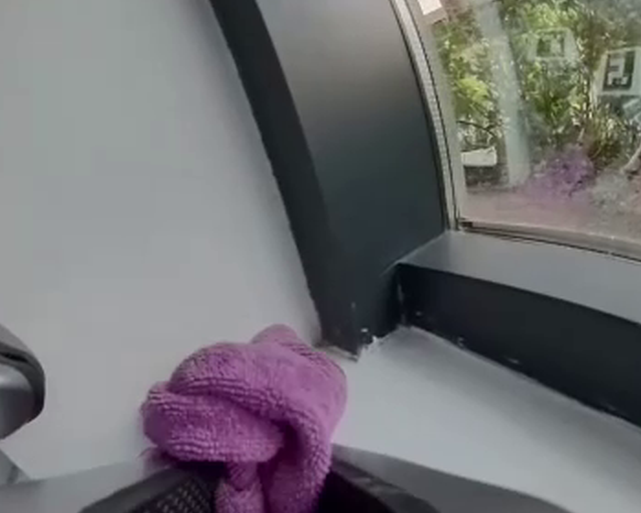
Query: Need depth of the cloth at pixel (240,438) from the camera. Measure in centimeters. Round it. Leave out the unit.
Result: 6
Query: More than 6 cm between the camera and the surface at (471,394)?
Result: Yes
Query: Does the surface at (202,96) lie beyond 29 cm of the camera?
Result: No
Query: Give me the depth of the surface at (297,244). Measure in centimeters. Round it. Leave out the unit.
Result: 19
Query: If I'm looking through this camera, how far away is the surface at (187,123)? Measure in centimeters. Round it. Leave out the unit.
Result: 14
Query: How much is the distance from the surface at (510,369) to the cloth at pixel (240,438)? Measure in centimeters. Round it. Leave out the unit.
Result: 16
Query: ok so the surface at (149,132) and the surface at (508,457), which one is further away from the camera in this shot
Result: surface at (149,132)
